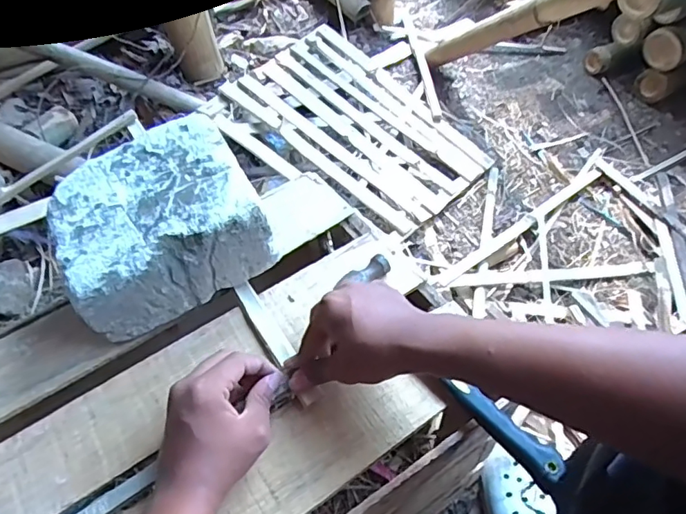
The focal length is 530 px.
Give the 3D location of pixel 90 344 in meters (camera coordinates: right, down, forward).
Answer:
(-0.256, 0.088, 0.538)

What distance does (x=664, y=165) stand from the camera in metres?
1.135

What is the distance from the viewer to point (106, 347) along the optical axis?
0.537m

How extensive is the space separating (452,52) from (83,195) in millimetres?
913

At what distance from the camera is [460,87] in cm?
126.3

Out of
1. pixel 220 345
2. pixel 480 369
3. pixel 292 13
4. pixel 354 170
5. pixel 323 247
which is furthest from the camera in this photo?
pixel 292 13

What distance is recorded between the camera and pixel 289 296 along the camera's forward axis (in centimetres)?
56.5

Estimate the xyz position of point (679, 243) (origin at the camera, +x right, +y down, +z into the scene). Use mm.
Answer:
(639, -26, 1011)

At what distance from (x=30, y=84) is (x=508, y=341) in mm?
1208

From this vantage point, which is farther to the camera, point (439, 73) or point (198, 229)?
point (439, 73)

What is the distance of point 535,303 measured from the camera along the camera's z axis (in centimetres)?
95.6

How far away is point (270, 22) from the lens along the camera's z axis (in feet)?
4.363

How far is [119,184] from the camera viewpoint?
0.545 metres

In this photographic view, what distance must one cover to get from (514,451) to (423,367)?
124mm

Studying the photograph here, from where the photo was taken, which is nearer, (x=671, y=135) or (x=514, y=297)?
(x=514, y=297)

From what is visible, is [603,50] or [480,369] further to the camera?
[603,50]

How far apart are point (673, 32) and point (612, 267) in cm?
56.7

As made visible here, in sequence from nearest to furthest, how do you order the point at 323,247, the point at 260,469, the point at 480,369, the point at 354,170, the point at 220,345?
the point at 480,369 → the point at 260,469 → the point at 220,345 → the point at 323,247 → the point at 354,170

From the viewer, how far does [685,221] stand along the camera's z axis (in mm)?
1059

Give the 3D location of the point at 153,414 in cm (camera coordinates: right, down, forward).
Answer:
(-17.6, 14.7, 49.4)

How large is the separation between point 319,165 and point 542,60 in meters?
0.712

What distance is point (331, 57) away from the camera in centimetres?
118.3

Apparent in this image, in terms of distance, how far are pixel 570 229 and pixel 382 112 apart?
46.1 cm
